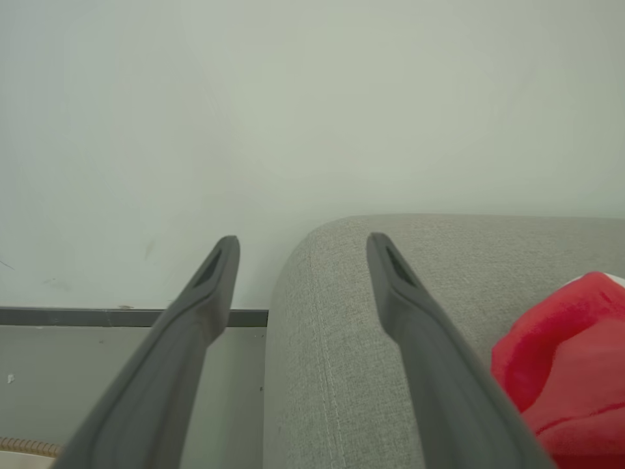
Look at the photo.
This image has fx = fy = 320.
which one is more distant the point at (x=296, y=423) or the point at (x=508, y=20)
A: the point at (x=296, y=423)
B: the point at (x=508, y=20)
B
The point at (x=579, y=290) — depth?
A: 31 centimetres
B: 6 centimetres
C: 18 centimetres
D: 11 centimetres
C
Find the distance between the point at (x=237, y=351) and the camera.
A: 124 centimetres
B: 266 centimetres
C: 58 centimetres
C
